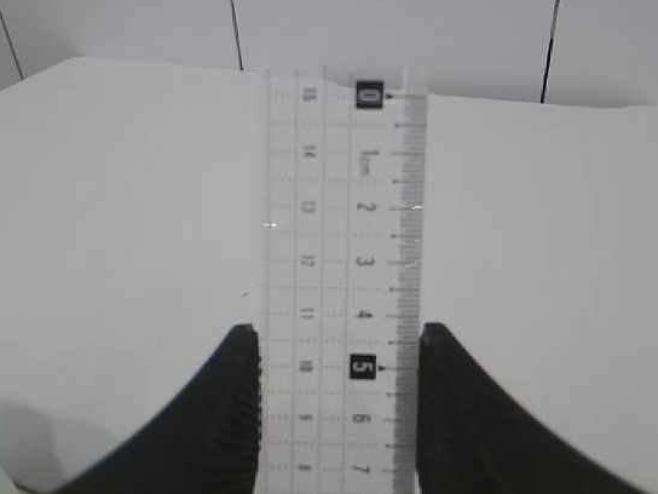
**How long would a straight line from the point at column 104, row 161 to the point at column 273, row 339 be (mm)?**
568 mm

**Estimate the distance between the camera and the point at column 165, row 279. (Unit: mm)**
457 mm

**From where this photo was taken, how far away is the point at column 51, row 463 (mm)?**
334 mm

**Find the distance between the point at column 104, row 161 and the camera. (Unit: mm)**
623 mm

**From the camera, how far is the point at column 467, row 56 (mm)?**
680 mm

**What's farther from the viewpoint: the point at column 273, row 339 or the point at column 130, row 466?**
The point at column 273, row 339

